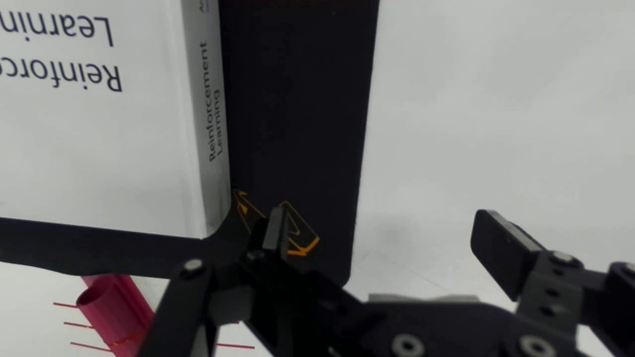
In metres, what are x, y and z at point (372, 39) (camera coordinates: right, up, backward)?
(0.030, 0.069, -0.169)

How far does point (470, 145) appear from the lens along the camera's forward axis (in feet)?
0.62

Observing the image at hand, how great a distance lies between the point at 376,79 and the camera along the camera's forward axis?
7.01 inches

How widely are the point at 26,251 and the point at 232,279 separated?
247 mm

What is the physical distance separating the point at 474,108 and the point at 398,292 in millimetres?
137

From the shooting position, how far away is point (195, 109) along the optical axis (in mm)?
155

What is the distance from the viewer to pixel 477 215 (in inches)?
6.12

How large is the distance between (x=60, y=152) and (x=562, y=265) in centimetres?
22.0

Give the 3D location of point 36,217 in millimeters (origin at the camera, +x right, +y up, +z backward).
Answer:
(-155, -22, -190)

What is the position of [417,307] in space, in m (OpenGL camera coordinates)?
(0.027, -0.033, -0.087)

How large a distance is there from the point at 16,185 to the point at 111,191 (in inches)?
2.13

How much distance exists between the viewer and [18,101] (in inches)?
6.33

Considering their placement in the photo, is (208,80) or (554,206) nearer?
(208,80)

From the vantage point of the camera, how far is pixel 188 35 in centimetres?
14.3

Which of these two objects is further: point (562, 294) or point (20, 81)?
point (20, 81)

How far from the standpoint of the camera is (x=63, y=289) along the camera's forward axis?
0.929ft

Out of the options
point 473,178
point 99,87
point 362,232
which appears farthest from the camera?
point 362,232

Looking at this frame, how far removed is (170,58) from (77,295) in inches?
9.71

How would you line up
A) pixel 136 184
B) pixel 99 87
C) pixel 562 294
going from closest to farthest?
pixel 562 294 → pixel 99 87 → pixel 136 184

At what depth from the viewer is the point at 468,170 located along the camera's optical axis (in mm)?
196

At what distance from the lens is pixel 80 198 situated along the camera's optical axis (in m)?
0.18

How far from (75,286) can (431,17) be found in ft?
1.06

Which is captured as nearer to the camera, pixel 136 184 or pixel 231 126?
pixel 136 184
